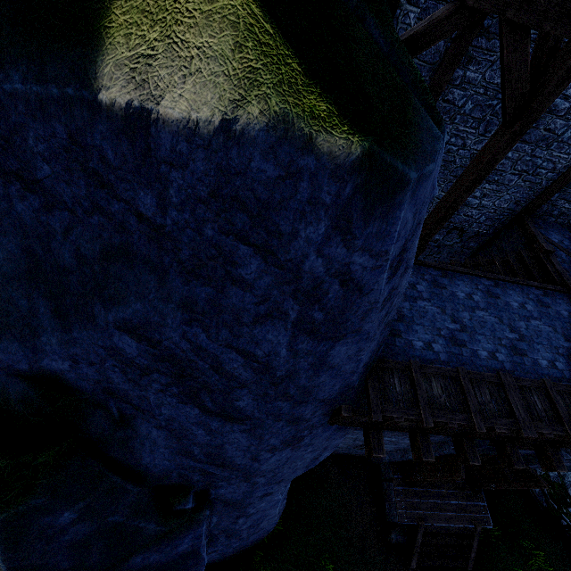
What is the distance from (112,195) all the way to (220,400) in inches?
110

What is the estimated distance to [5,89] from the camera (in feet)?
7.53

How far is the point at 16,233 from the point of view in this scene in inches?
115

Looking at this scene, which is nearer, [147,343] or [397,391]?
[147,343]

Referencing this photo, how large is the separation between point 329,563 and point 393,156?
34.4 ft

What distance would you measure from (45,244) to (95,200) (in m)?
0.83

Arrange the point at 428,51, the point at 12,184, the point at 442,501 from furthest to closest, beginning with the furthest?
the point at 442,501 > the point at 428,51 > the point at 12,184

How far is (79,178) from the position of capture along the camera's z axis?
8.70 feet

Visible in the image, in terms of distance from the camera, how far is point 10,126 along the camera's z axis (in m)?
2.46

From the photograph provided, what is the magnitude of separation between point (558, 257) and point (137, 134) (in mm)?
11538

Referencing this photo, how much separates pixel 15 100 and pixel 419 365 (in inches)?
255

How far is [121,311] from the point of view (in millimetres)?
3129

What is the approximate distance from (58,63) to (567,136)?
36.5 ft

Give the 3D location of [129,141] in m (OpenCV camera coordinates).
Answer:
(-1.31, -1.21, 2.40)

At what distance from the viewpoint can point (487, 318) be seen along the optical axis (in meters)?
6.64

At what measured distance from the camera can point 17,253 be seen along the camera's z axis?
2994 millimetres

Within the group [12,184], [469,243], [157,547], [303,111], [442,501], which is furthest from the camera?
[469,243]

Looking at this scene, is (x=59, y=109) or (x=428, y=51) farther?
(x=428, y=51)

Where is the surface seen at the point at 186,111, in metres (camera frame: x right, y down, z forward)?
(-0.77, -1.34, 2.21)

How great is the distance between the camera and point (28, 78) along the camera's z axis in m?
2.27

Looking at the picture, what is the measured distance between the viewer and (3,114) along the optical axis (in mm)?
2404

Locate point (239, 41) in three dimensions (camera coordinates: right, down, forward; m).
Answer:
(-0.35, -1.88, 2.20)

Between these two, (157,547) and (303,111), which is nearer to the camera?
(303,111)
